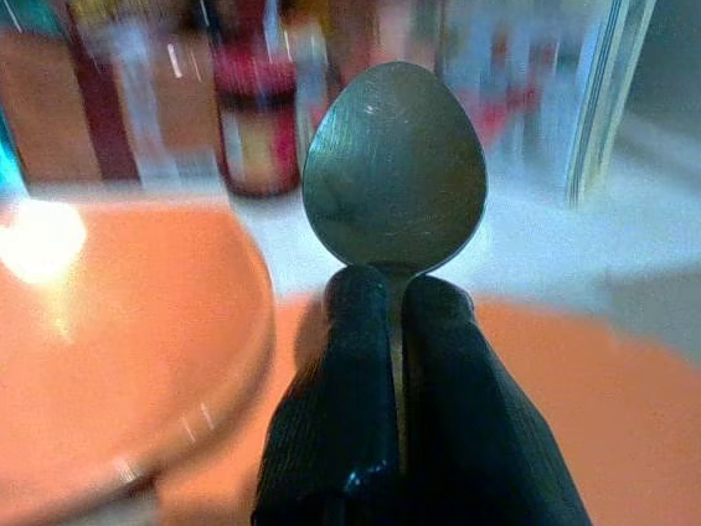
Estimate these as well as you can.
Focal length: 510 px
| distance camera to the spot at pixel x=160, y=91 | 15 inches |
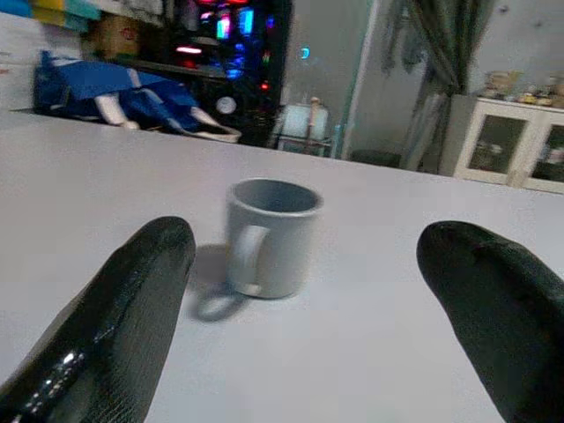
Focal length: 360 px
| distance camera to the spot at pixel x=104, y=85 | 34 inches |
